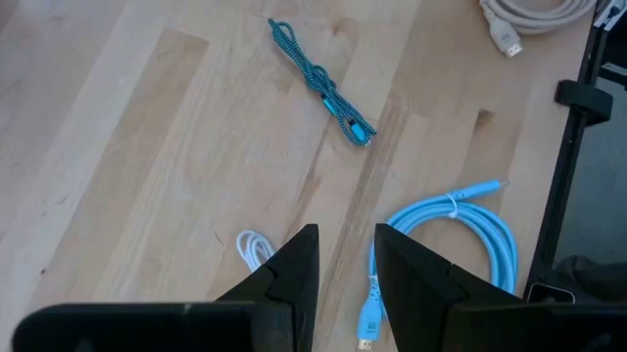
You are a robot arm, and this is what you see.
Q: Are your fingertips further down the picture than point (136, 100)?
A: Yes.
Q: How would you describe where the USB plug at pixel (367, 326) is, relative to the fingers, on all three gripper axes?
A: It needs 3.4 cm right, 15.5 cm down and 11.4 cm forward.
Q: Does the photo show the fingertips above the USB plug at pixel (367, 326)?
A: Yes.
